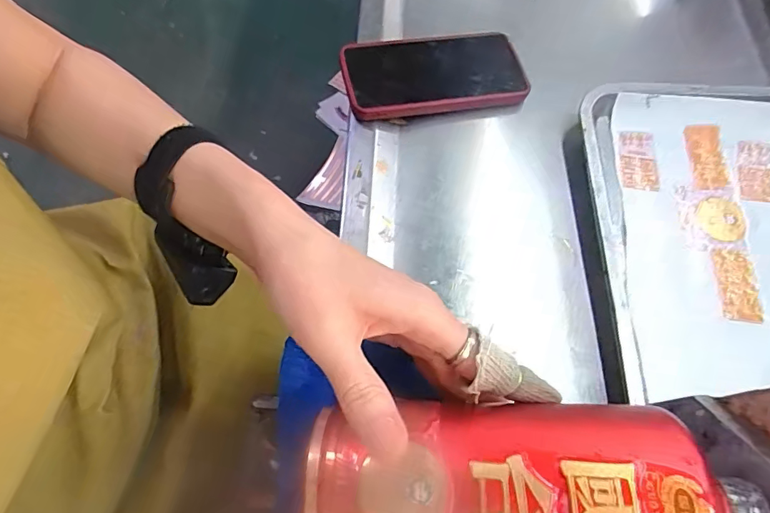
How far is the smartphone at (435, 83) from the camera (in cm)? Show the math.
Edges: (344, 86), (524, 70)
Physical span parallel to the image plane ≈ 16.8 cm
Span in pixels = sqrt((524 - 344)^2 + (86 - 70)^2) = 181 px
Focal length ≈ 470 px
Depth = focal length * physical span / span in pixels = 470 * 16.8 / 181 = 43.6 cm
